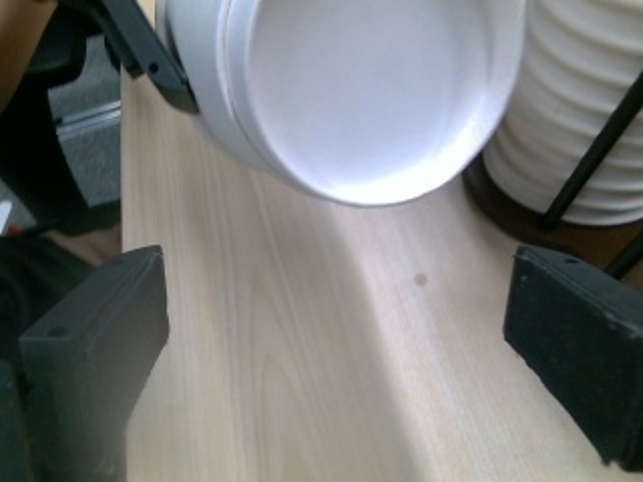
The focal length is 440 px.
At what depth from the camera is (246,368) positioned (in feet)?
0.661

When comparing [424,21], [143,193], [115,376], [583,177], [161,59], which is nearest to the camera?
[115,376]

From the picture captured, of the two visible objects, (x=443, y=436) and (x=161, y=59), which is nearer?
(x=161, y=59)

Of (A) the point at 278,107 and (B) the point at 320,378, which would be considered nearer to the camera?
(A) the point at 278,107

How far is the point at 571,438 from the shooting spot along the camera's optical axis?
0.576 feet

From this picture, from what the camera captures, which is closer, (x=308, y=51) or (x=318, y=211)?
(x=308, y=51)

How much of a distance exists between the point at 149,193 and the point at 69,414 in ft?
0.729

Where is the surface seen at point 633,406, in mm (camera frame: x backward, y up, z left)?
(-67, -25, -46)

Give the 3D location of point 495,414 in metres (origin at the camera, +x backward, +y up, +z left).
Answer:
(-0.183, -0.071, -0.071)

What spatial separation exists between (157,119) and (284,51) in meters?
0.245

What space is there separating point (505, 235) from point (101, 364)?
8.04 inches

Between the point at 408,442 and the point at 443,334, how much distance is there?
0.049 meters

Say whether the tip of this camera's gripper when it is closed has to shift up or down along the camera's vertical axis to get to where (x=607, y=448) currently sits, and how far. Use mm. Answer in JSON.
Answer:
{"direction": "down", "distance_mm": 27}

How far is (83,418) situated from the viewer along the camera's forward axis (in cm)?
5.9

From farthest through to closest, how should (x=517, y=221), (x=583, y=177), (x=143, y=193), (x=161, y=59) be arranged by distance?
(x=143, y=193) > (x=517, y=221) > (x=583, y=177) > (x=161, y=59)

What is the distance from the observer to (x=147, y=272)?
0.264 feet

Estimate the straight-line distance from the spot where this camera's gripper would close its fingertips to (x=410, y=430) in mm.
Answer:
105

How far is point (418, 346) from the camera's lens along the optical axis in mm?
200

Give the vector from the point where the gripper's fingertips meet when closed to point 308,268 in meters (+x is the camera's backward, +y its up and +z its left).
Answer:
(-0.113, -0.008, 0.009)

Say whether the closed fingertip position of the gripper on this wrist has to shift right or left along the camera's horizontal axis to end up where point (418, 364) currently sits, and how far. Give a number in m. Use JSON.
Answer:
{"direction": "right", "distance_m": 0.040}

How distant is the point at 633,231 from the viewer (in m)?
0.205

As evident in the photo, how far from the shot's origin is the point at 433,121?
97mm

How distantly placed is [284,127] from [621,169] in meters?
0.152

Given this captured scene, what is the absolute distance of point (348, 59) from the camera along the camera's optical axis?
8.7cm

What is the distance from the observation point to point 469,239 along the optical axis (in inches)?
8.84

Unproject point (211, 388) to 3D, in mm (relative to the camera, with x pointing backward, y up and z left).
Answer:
(-198, -68, 51)

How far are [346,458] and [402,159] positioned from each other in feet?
0.442
